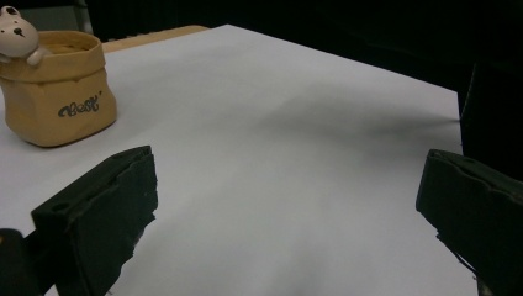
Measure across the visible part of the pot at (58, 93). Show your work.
Physical span ≈ 10.1 cm
Opposite edges: (41, 31), (68, 143)
Apparent span = √((68 - 41)² + (143 - 31)²) = 115 px
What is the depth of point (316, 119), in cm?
32.8
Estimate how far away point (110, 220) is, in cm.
6.4
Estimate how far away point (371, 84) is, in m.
0.441
